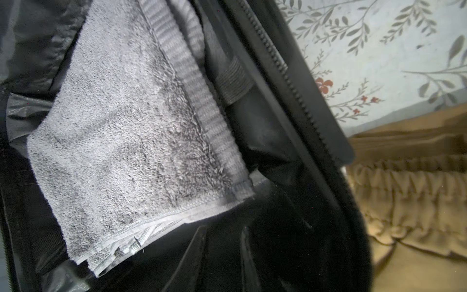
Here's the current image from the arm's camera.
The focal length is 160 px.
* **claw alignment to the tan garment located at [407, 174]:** 4 inches right, 1 inch up
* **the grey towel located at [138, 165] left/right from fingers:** 3 inches left
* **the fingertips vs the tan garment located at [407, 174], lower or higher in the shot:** lower
